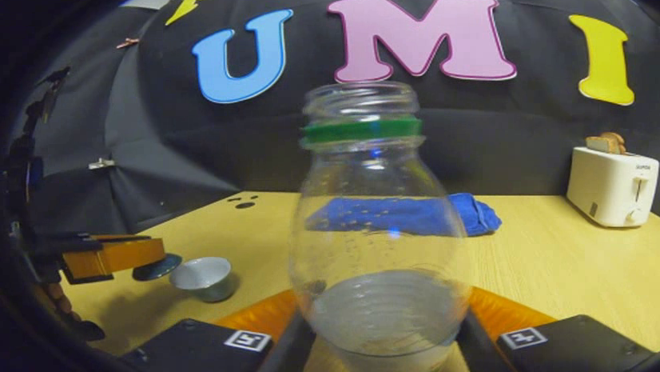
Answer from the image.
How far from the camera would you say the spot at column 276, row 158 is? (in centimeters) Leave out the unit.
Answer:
62.1
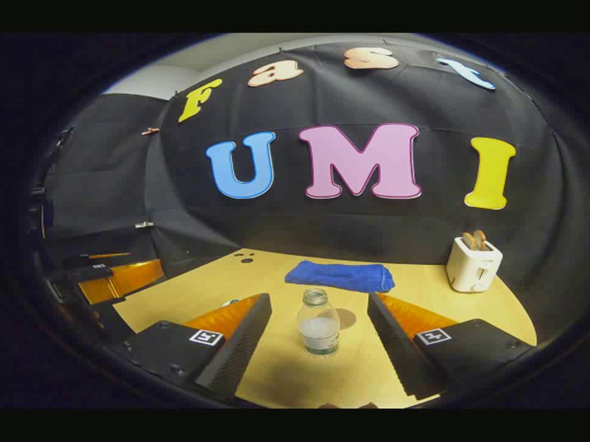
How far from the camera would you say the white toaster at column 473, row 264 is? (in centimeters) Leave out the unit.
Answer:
31.9
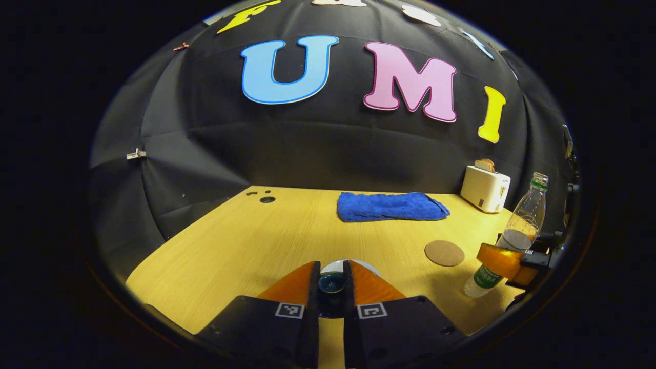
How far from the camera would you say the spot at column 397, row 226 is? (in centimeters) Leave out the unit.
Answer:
39.0
